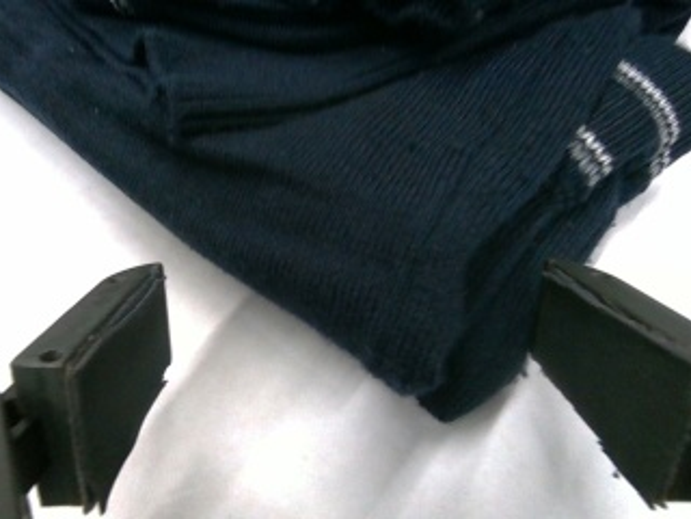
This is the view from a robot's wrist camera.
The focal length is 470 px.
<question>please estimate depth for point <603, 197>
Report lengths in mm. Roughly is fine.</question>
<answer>100</answer>
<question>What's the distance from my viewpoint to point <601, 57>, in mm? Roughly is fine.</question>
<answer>118</answer>
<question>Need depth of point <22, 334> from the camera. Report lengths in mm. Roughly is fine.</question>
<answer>109</answer>
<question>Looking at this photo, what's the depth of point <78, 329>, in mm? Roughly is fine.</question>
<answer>66</answer>
